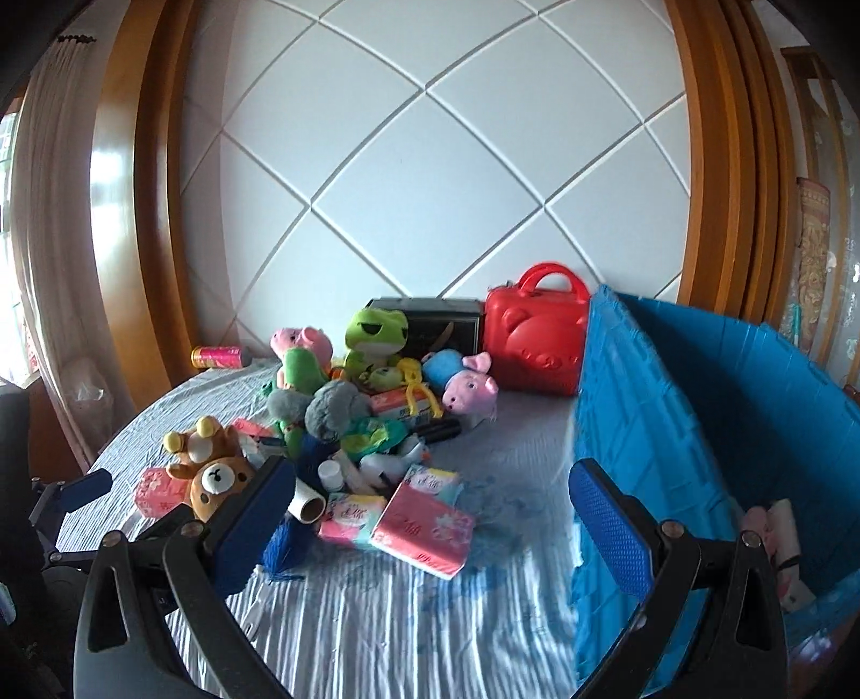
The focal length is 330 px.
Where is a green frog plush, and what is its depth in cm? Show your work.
Position in the image: (377, 333)
Edge pixels: (345, 344), (405, 344)
Span in the image = 405 − 345 = 60 px
Actual span ≈ 12.1 cm
Distance = focal length × actual span / span in the image = 330 × 12.1 / 60 = 66.5 cm
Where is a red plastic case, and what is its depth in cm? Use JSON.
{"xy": [532, 328], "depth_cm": 66.9}
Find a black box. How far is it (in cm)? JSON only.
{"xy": [428, 316], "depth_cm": 73.5}
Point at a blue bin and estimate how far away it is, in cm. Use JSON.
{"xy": [700, 408], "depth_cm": 50.7}
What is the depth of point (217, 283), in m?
0.846
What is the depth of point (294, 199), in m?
0.738
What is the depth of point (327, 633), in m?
0.280
